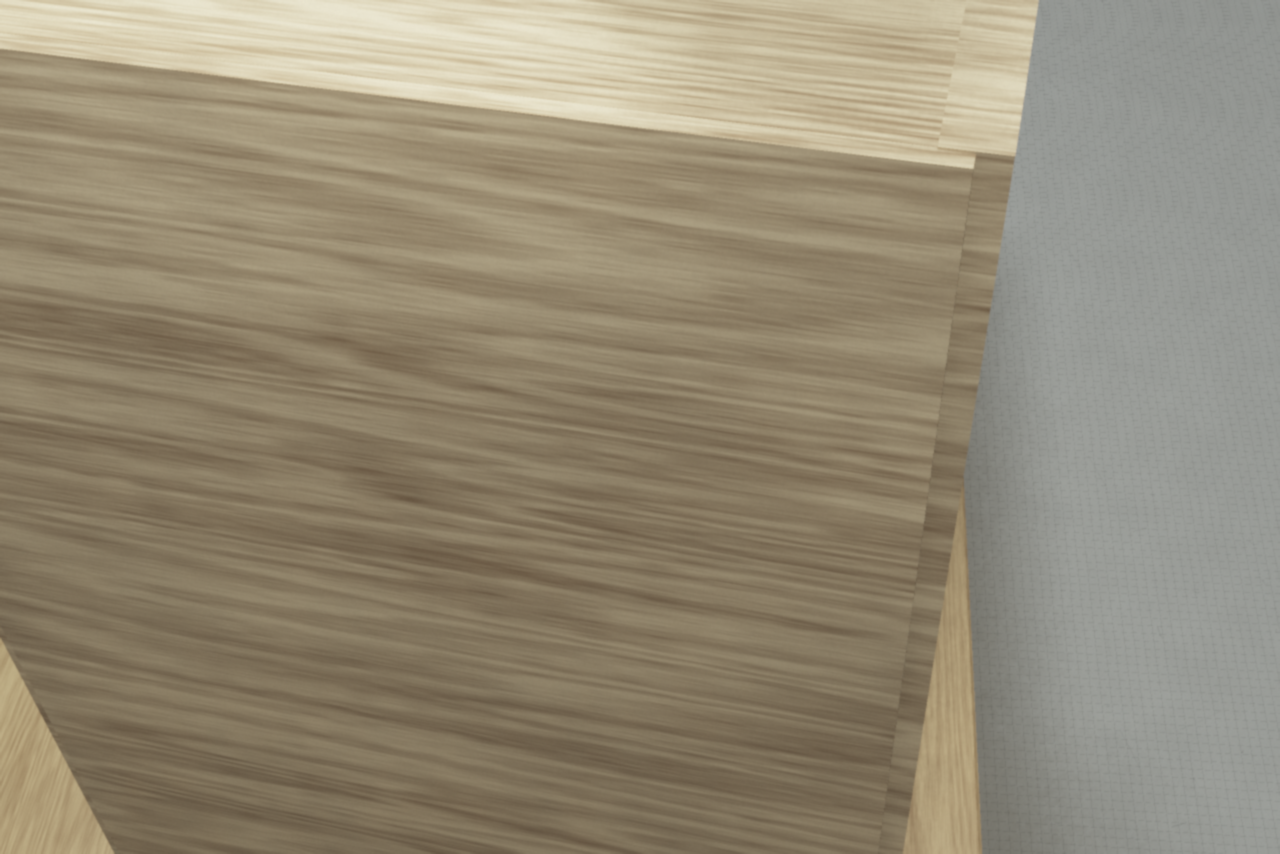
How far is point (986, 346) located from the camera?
2.204m

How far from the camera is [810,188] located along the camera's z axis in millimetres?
268

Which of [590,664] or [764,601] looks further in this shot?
[590,664]

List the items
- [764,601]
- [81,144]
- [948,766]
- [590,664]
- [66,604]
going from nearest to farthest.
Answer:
[81,144] < [764,601] < [590,664] < [66,604] < [948,766]

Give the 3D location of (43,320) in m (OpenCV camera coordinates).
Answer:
(-0.116, -0.021, 0.338)

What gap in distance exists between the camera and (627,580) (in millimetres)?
356

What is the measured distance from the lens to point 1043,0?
2.704 meters

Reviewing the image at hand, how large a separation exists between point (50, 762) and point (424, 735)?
1.983 ft

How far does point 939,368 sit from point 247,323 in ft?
0.421

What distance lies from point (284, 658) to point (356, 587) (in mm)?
42

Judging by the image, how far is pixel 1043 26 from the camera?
2.658 meters

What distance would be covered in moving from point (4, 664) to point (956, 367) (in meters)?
0.831

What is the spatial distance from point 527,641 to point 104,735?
0.148 m

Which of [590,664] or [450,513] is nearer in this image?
[450,513]

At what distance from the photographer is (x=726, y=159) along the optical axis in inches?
10.55

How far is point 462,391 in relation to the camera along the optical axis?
32.4cm

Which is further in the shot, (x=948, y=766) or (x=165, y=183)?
(x=948, y=766)

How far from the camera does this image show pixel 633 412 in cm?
31.7

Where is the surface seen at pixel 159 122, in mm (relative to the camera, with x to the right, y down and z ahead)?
(-81, -51, 291)

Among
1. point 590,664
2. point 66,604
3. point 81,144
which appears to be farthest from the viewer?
point 66,604

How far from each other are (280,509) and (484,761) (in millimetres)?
95

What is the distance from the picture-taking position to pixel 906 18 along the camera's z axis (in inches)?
11.19

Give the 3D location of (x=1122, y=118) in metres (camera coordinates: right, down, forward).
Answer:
(0.695, -0.445, 2.502)
